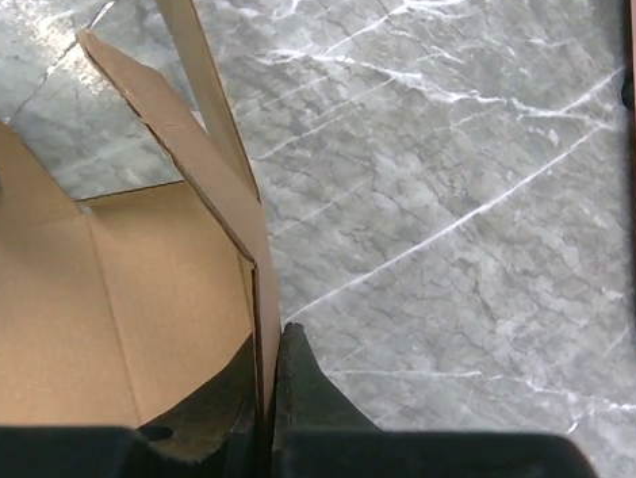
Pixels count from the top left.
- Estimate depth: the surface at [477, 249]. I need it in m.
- 0.286 m
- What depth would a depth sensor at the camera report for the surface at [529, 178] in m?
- 0.292 m
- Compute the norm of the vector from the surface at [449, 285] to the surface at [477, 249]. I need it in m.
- 0.024 m
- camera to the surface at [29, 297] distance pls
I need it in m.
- 0.208 m
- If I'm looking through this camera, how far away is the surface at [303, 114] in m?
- 0.246 m
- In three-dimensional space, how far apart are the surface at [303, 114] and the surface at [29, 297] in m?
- 0.141 m
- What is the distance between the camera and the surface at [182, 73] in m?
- 0.225 m
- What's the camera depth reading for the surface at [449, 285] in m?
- 0.283 m
